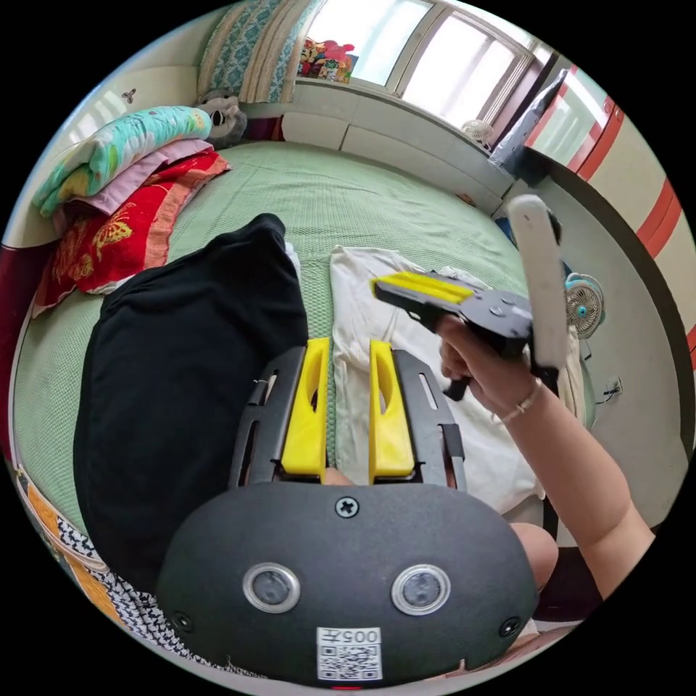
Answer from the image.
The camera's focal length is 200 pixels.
Does the point located at (351,297) fall at a range of less than 700 mm from the camera? Answer: Yes.
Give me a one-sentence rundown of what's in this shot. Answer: A fisheye view over a bed with a green cover, with black and white garments laid out on it, a black and yellow gripper in front, a hand holding a second similar gripper on the right, and folded bedding and windows behind.
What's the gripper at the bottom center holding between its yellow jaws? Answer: Nothing, the jaws are open
Give the depth of the bed cover located at (348,188) relative to the camera. (Unit: millimeters) Answer: 664 mm.
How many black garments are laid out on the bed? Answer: There is one black garment on the bed.
Say the depth of pixel (270,251). (Unit: millimeters) Answer: 218 mm.
